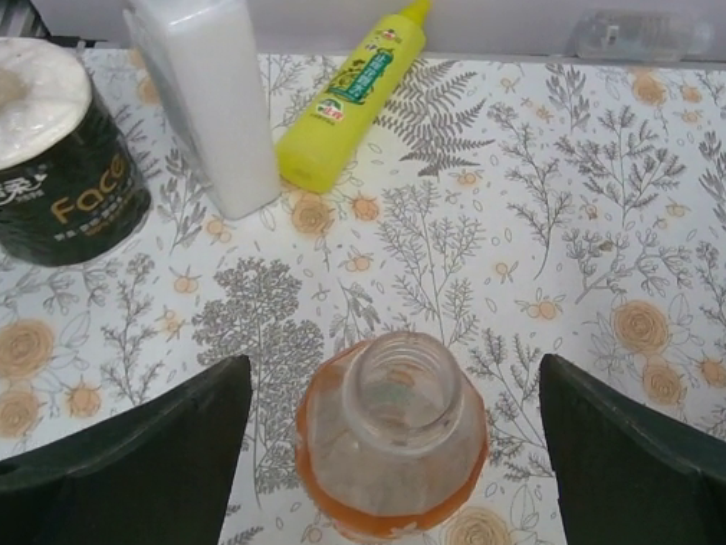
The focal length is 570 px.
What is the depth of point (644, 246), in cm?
41.4
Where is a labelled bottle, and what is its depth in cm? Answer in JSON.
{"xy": [390, 416], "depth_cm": 13.4}
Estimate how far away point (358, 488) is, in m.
0.158
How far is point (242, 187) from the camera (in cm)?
37.1
